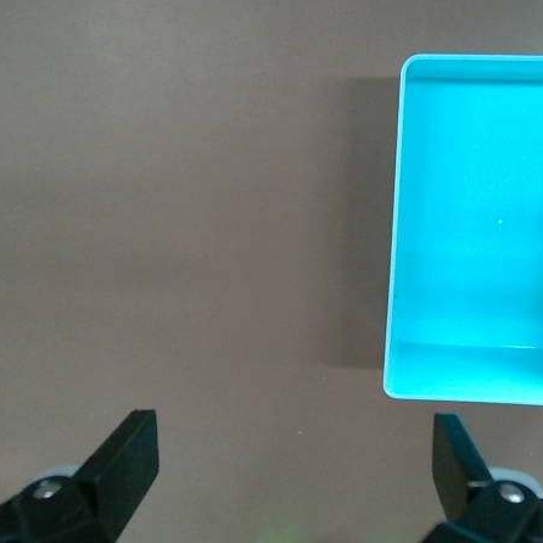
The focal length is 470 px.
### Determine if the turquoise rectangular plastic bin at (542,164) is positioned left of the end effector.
No.

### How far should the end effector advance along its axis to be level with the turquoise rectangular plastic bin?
13.4 inches.

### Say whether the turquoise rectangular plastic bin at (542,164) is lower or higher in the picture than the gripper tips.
Higher.

